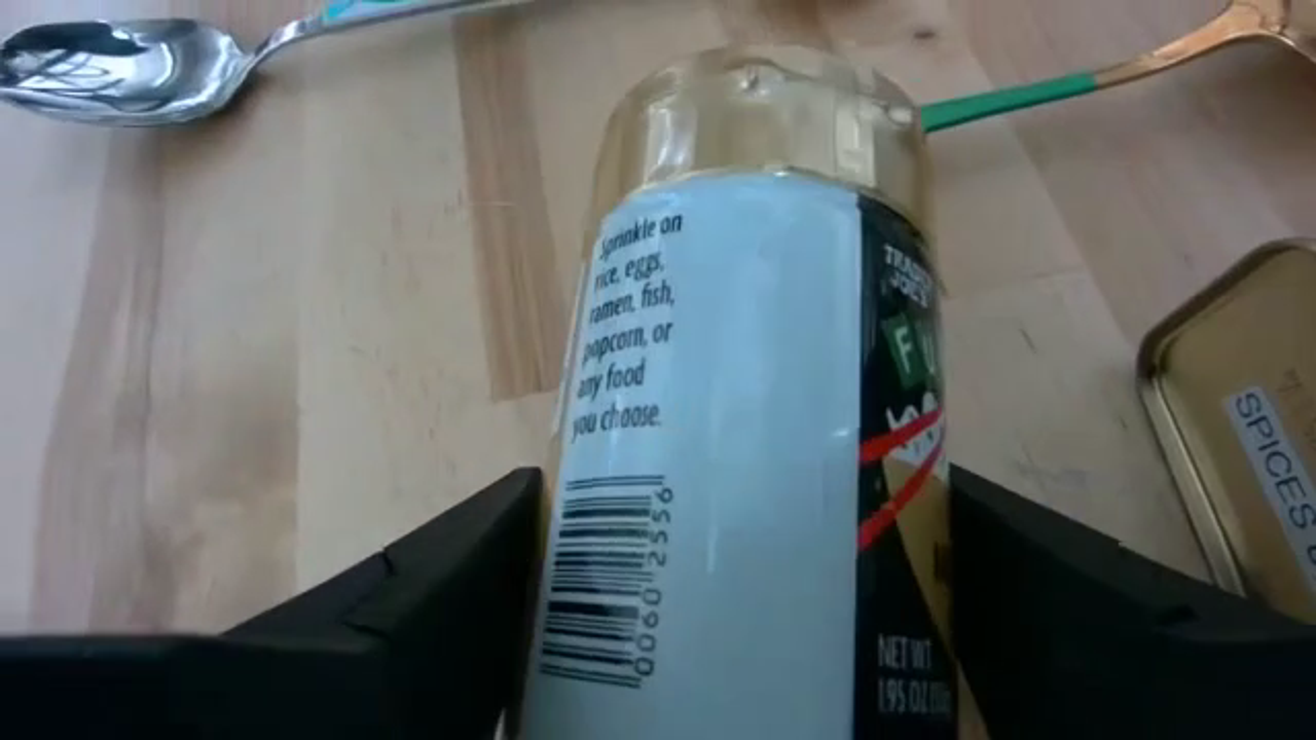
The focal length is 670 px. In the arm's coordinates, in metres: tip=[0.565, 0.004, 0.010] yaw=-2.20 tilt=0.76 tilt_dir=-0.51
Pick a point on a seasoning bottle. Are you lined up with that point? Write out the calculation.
Seasoning bottle: at (749, 410)
Spot straight below the gripper: (725, 492)
Gap right in the image ~ 0.004 m
Gap up in the image ~ 0.002 m
Image right, in the arm's axes = (cos(yaw), sin(yaw)) = (cos(-2.20), sin(-2.20)) = (-0.589, -0.808)
Image up, in the arm's axes = (-sin(yaw), cos(yaw)) = (0.808, -0.589)
Move = gap right * image right + gap up * image up = 0.004 * (-0.589, -0.808) + 0.002 * (0.808, -0.589) = (-0.001, -0.004) m
Target = tip + move = (0.565, 0.004) + (-0.001, -0.004) = (0.564, 0.000) m
Distance to move = sqrt((-0.001)**2 + (-0.004)**2) = 0.004 m
Lined up (within 0.02 m)? 0.004 < 0.02, so yes
